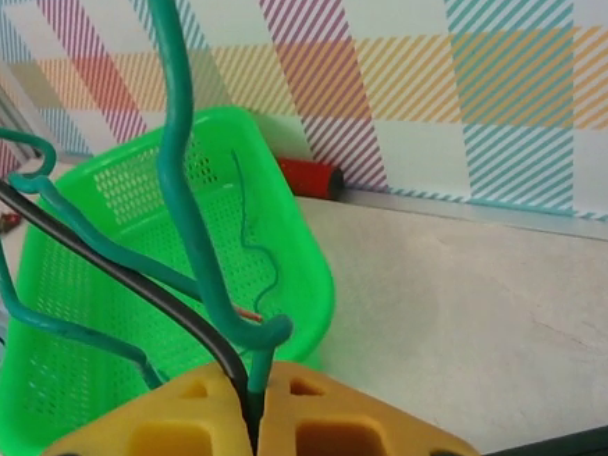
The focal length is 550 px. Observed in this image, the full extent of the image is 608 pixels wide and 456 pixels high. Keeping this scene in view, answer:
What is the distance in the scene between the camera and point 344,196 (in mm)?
621

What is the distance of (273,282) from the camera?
52.0 centimetres

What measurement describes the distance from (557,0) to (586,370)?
10.02 inches

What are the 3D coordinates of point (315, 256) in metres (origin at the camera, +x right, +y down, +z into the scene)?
(0.007, 0.020, 0.404)

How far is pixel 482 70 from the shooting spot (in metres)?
0.45

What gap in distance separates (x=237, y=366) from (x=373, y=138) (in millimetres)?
496

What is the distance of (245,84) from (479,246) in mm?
294

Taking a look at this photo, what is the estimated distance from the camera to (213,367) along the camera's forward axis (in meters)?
0.09

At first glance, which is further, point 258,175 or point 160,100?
point 160,100

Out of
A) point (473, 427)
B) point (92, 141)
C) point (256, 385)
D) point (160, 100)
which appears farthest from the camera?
point (92, 141)

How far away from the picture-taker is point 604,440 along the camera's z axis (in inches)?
11.88

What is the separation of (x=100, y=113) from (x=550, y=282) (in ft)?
2.06

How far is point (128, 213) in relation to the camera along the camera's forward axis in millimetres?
650

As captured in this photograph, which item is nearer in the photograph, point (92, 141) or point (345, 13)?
point (345, 13)

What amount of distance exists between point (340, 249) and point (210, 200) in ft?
0.62

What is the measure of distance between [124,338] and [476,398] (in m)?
0.32

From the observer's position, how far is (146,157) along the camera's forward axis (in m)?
0.62

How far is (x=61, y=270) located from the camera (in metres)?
0.55

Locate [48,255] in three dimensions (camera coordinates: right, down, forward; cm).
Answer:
(-26.1, 2.8, 53.6)

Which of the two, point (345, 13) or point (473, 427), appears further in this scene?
point (345, 13)

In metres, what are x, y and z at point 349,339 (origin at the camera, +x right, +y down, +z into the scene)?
(0.037, 0.092, 0.465)

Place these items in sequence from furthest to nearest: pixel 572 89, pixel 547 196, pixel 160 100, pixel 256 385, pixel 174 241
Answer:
1. pixel 160 100
2. pixel 174 241
3. pixel 547 196
4. pixel 572 89
5. pixel 256 385

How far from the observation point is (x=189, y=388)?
8.2 centimetres
